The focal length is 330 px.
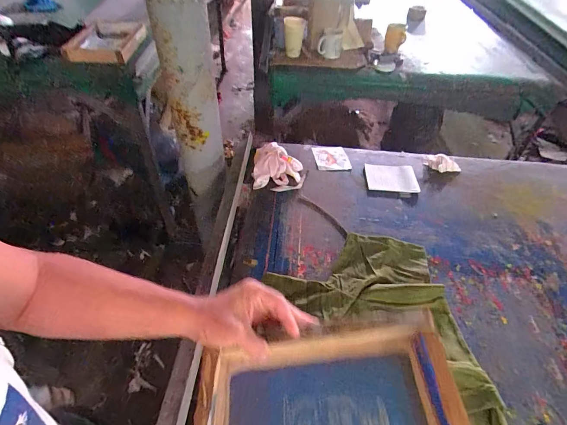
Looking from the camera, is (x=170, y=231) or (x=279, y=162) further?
(x=170, y=231)

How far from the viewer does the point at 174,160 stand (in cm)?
158.8

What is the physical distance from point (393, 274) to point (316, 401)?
0.288 meters

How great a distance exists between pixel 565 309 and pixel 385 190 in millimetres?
401

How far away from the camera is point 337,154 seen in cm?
90.8

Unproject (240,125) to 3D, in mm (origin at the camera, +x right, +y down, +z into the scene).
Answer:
(-304, -612, 2360)

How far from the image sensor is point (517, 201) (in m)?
0.783

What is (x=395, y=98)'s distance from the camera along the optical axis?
144.6 centimetres

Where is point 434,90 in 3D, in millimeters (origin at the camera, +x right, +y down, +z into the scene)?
(609, -495, 1351)

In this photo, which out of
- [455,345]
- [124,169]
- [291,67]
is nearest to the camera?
[455,345]

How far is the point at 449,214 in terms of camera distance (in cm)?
75.5

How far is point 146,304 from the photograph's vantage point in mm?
438

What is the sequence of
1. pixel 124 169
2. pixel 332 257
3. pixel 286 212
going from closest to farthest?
pixel 332 257 → pixel 286 212 → pixel 124 169

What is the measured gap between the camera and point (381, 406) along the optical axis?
40.8 centimetres

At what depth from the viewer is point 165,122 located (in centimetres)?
141.1

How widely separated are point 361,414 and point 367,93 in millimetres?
1259

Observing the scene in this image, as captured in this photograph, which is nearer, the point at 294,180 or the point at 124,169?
the point at 294,180

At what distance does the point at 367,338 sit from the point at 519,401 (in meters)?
0.270

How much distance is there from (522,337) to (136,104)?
1.404 m

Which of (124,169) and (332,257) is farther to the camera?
(124,169)

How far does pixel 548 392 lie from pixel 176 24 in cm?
89.9

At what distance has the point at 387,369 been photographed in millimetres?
427

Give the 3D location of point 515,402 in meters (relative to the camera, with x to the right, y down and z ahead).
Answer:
(0.341, 0.279, 0.491)
